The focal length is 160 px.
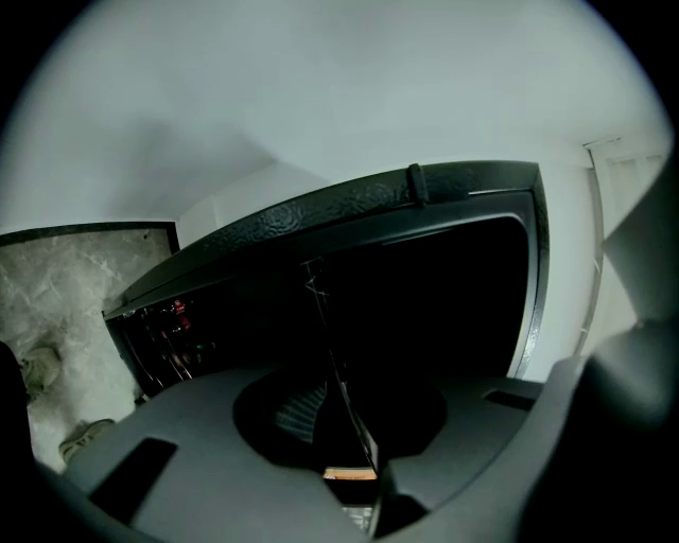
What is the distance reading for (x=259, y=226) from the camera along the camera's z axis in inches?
3.21

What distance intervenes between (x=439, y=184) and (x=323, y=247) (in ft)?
0.243

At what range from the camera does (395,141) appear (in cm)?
41.2

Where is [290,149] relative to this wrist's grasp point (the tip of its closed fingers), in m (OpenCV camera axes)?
(-0.159, -0.435, 0.308)

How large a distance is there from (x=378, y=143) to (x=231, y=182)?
524mm

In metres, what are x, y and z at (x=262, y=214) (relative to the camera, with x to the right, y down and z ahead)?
(-0.042, -0.031, 0.080)

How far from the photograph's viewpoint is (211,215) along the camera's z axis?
20.65 inches

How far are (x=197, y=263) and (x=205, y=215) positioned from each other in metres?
0.644

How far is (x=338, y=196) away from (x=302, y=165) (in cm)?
50.0

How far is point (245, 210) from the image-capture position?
20.20 inches

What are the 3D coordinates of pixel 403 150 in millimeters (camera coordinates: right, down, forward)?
(209, -388, 420)

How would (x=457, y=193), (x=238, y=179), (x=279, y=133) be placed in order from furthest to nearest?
(x=238, y=179)
(x=279, y=133)
(x=457, y=193)

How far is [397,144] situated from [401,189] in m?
0.525

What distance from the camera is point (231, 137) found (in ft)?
0.983

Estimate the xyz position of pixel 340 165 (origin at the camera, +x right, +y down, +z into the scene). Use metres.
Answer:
(0.005, -0.331, 0.451)

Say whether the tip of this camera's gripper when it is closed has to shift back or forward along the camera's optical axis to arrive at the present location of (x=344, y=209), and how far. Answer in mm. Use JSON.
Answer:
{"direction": "back", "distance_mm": 35}

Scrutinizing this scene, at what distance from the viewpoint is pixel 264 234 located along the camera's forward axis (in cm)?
8.3

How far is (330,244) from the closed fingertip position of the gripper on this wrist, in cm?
7.2

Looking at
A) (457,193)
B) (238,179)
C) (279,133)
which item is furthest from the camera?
(238,179)

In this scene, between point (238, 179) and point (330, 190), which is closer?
point (330, 190)

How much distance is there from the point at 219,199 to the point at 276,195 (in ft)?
0.828

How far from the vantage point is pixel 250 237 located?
0.274 feet

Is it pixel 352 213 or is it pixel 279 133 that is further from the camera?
pixel 279 133

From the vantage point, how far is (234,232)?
8.4cm

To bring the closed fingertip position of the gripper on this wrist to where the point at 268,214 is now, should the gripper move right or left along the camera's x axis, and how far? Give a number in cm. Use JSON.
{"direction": "left", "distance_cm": 4.5}

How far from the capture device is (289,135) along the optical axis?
14.38 inches
